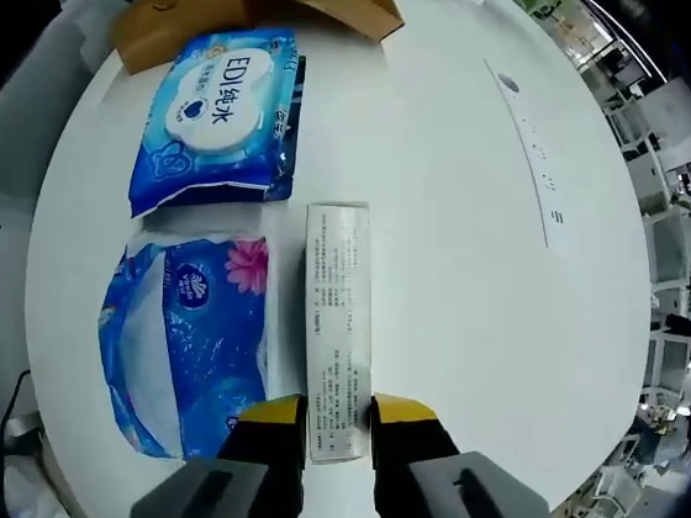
If the camera pans left, does the blue wipes pack at (220, 115) leave the frame earlier or later than whatever is at the centre right now? Answer: Later.
Treating the picture as a map oriented with north at the top, which is further south: the pink flower at (246, 267) or the blue wipes pack at (220, 115)? Answer: The pink flower.
